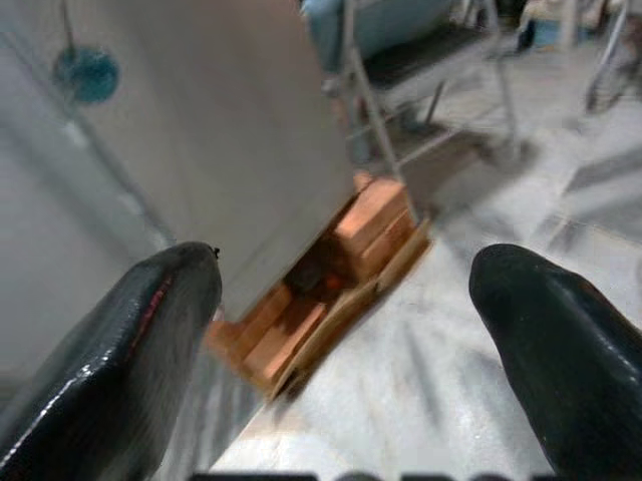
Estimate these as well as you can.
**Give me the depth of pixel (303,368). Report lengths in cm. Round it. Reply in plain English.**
Measured from the camera, pixel (303,368) is 89 cm away.

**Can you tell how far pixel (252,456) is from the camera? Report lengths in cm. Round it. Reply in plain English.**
The range from the camera to pixel (252,456) is 81 cm.

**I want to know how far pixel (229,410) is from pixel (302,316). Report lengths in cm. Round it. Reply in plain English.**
Measured point to point, pixel (229,410) and pixel (302,316) are 26 cm apart.

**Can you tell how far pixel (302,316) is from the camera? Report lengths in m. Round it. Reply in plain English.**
Pixel (302,316) sits 0.94 m from the camera.

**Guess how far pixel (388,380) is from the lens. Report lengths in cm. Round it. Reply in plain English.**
From where the picture was taken, pixel (388,380) is about 84 cm away.

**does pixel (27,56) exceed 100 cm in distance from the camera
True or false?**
false

